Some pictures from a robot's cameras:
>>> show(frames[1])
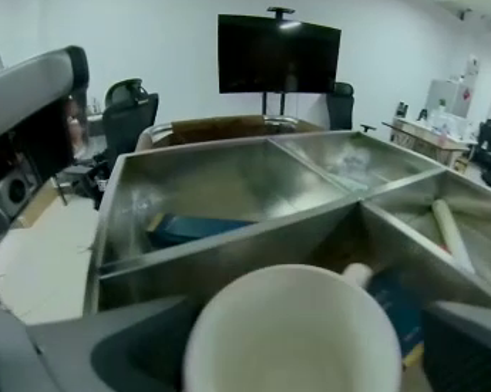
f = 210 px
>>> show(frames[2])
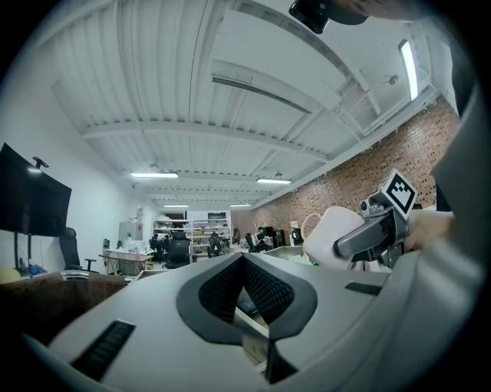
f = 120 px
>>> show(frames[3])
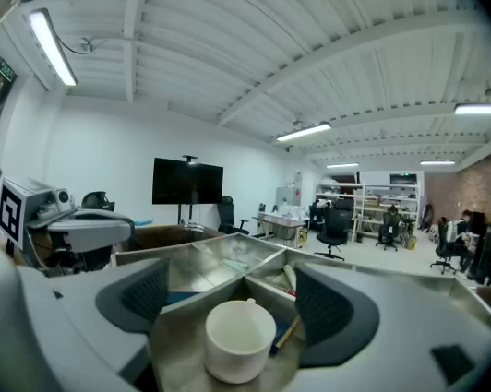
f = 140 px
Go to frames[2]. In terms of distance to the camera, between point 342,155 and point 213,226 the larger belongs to point 213,226.
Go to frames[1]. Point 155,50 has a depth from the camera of 2.30 m.
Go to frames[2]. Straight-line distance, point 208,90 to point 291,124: 1.60 m.
